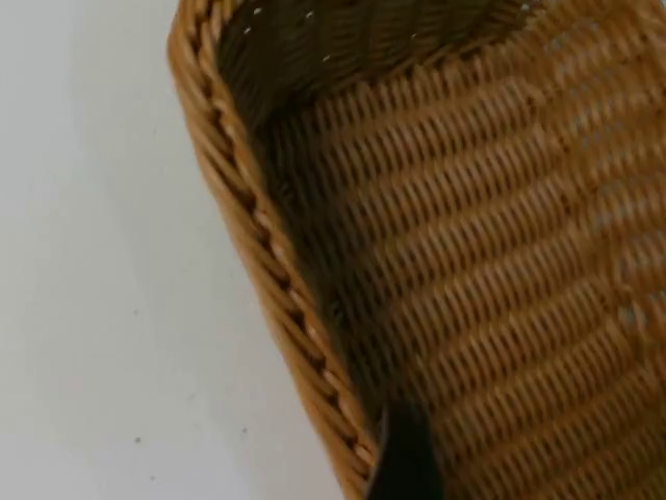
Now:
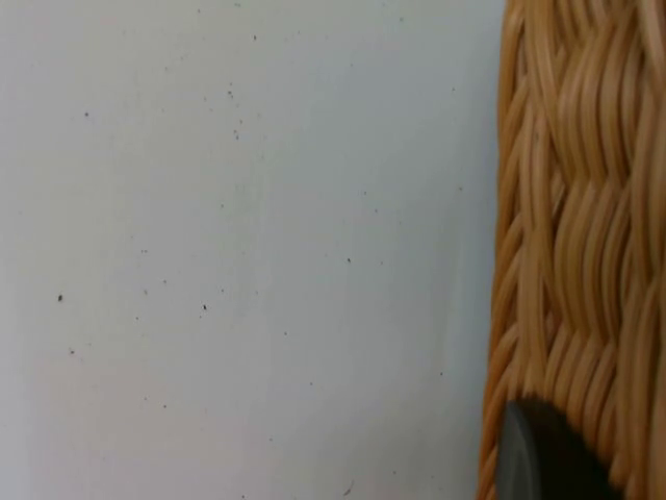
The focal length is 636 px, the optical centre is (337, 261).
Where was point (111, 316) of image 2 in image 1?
[181, 444]
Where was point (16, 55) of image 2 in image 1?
[97, 279]
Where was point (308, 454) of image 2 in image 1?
out of view
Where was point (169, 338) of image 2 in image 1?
[226, 456]
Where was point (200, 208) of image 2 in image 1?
[234, 354]
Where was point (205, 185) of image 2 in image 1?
[235, 337]
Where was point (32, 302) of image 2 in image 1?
[125, 442]
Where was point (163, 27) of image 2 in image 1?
[190, 238]
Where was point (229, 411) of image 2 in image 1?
out of view
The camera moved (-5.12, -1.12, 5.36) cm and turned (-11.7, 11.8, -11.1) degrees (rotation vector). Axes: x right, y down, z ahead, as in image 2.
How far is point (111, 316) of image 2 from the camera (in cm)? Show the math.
Same point in image 1: (181, 444)
Lens distortion: small
Corrected for the turn = (181, 444) rotated by (11.7, -11.8, 11.1) degrees = (19, 271)
Disparity in x = 19 - 111 = -92 px
Pixels from centre = 19 - 337 = -318 px
Depth = (focal length × move right - pixels from centre × move ahead) / disparity = (636 × (-5.12) - (-318) × 5.36) / (-92) = (-3256.32 - (-1704.48)) / (-92) = -1551.84 / (-92) = 16.9 cm
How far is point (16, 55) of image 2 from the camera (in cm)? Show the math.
Same point in image 1: (97, 279)
Lens distortion: small
Corrected for the turn = (97, 279) rotated by (11.7, -11.8, 11.1) degrees = (-61, 76)
Disparity in x = -61 - 16 = -77 px
Pixels from centre = -61 - 337 = -398 px
Depth = (focal length × move right - pixels from centre × move ahead) / disparity = (636 × (-5.12) - (-398) × 5.36) / (-77) = (-3256.32 - (-2133.28)) / (-77) = -1123.04 / (-77) = 14.6 cm
